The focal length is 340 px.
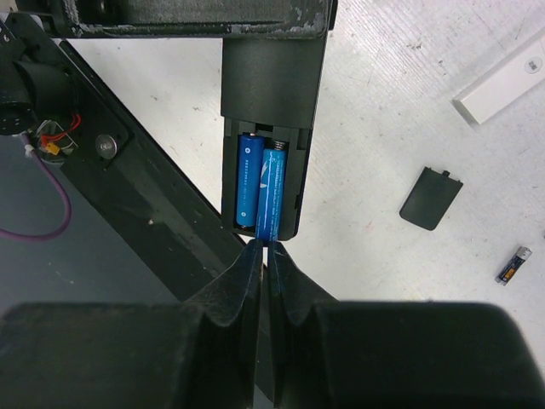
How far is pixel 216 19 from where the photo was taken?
0.364 feet

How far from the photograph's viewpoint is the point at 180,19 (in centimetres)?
11.2

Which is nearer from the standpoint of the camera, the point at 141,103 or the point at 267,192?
the point at 267,192

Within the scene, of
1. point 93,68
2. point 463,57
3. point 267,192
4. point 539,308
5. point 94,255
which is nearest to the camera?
point 267,192

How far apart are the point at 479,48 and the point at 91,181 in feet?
1.483

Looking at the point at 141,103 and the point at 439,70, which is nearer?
the point at 439,70

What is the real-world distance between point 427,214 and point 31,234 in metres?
0.541

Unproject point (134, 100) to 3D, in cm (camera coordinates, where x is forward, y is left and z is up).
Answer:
(38.8, 15.9, 12.0)

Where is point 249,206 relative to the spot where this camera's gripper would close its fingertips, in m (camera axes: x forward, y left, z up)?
(0.001, 0.007, 0.017)

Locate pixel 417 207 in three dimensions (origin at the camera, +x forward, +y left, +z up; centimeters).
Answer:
(33.3, -14.7, -0.4)

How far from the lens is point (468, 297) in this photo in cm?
35.0

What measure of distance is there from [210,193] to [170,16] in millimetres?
292

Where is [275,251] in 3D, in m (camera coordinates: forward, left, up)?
(0.122, -0.002, -0.017)

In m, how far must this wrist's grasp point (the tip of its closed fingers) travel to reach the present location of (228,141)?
0.048

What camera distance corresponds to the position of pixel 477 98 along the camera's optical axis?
0.276 metres

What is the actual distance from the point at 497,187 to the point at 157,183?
0.366m

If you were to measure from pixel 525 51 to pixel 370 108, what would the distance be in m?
0.124

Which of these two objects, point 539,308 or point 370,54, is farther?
point 539,308

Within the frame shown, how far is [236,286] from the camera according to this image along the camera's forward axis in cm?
8.8

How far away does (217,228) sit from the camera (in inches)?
16.08

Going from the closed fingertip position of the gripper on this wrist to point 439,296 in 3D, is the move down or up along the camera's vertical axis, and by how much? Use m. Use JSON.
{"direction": "down", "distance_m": 0.081}

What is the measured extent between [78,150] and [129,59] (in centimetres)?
13.6

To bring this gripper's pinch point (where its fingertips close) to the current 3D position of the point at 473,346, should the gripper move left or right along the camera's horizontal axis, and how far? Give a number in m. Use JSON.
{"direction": "right", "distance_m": 0.022}

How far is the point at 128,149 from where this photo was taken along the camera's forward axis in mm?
408

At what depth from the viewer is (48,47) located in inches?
15.25

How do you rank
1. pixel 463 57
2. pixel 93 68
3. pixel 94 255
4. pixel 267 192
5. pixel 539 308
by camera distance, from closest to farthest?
pixel 267 192 < pixel 463 57 < pixel 539 308 < pixel 93 68 < pixel 94 255

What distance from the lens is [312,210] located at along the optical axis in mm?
369
